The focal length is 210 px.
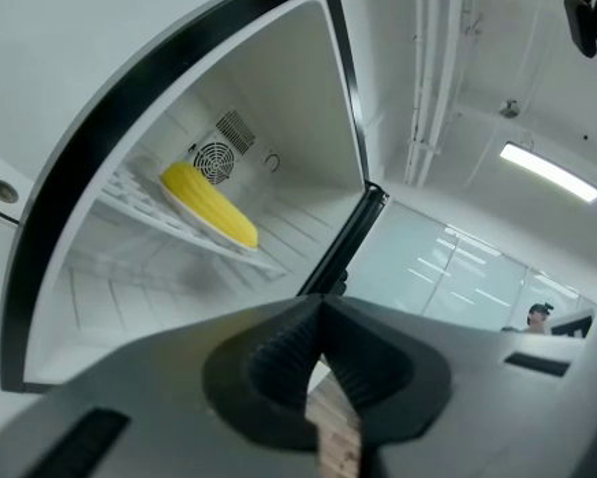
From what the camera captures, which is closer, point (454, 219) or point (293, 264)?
point (293, 264)

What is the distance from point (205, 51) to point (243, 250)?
229 millimetres

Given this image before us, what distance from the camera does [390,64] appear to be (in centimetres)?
127.6

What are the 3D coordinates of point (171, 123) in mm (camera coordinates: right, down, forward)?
(-194, -161, 252)

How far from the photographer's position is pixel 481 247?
2.28m

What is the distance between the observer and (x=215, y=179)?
1.188ft

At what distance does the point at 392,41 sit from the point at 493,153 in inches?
82.07

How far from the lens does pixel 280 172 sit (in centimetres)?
48.0

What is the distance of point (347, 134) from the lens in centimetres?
26.0

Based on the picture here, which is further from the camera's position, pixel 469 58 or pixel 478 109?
pixel 478 109

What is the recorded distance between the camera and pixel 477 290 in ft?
7.25

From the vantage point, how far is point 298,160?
441 mm

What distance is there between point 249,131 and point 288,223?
20.7 centimetres

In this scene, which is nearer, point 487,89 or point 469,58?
point 469,58

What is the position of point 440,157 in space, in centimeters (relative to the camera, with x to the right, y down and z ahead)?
(227.5, -123.4, 264.0)

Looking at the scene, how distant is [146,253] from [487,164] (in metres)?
3.63

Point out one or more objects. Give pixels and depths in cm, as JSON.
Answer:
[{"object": "corn", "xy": [209, 208], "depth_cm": 24.7}]

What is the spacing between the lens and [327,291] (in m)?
0.41
